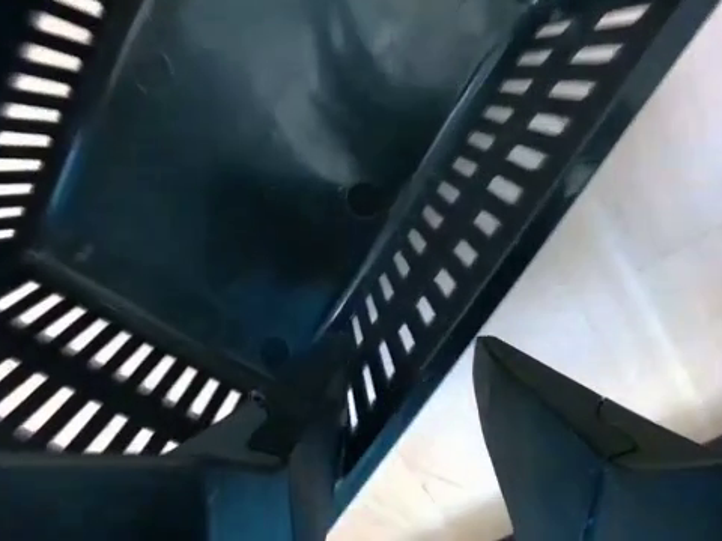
Work out how far point (x=109, y=466) is from the camera's viewpoint. Answer in inches. 1.4 inches.
From the viewpoint of this shot, is point (x=17, y=131) under 6 inches away? (Y/N) Y.
please estimate depth for point (x=17, y=178)
Answer in inches. 4.9 inches.
